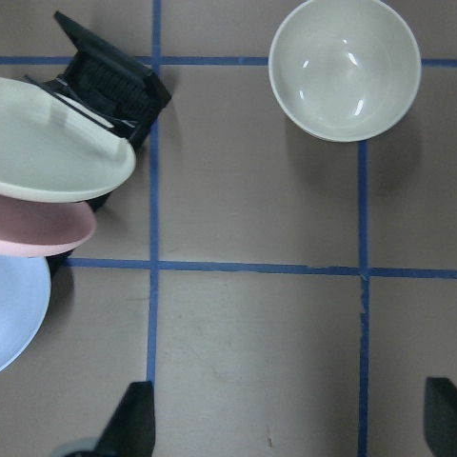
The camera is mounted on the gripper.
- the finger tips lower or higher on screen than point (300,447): higher
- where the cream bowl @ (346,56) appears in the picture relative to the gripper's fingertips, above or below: above
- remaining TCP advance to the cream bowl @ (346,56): 36 cm
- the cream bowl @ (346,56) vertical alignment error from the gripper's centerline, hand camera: up 21 cm
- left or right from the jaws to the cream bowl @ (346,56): right
